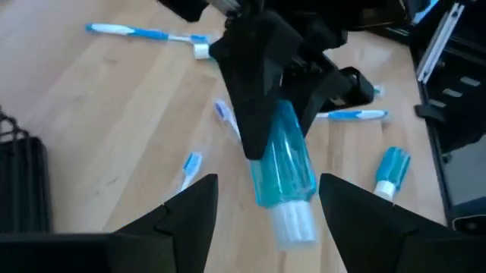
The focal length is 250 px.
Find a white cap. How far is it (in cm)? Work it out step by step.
Pixel: (293, 224)
Edges: (288, 202), (298, 245)
Apparent size = sqrt((298 - 288)**2 + (245 - 202)**2) = 44 px
Physical size ~ 2.1 cm
Depth = focal length * physical size / apparent size = 250 * 2.1 / 44 = 11.9 cm
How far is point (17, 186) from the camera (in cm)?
23.5
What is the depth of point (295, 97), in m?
0.177
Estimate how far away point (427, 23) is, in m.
0.507
